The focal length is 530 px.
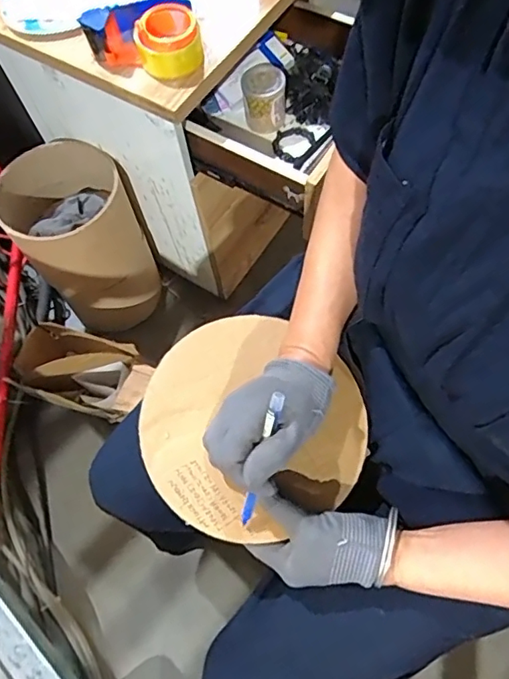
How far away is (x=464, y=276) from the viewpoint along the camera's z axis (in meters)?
0.284

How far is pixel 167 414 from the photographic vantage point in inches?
18.34

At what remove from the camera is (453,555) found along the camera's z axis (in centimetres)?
39.6

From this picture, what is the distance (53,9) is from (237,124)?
32.0 centimetres

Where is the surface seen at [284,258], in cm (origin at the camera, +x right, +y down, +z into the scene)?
(7.2, -19.3, 122.7)

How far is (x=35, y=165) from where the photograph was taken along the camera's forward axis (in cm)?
90.6

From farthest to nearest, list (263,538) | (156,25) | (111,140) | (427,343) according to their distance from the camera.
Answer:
(111,140) > (156,25) > (263,538) > (427,343)

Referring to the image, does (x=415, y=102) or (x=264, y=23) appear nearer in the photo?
(x=415, y=102)

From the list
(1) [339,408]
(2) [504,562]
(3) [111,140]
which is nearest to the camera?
(2) [504,562]

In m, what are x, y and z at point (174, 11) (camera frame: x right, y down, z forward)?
(-0.108, -0.442, 0.677)

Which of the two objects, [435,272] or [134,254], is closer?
[435,272]

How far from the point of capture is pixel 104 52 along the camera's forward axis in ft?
2.252

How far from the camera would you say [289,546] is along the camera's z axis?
0.426 m

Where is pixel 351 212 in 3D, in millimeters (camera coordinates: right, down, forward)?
(83, -108, 441)

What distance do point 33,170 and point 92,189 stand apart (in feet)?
0.404

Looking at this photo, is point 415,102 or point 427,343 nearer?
point 415,102

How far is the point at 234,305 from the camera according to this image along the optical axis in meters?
1.176

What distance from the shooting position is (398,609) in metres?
0.439

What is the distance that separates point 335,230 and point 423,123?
0.172m

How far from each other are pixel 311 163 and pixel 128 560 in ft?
2.497

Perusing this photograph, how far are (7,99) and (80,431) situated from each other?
646mm

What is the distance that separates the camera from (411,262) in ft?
0.977

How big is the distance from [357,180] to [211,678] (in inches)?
17.51
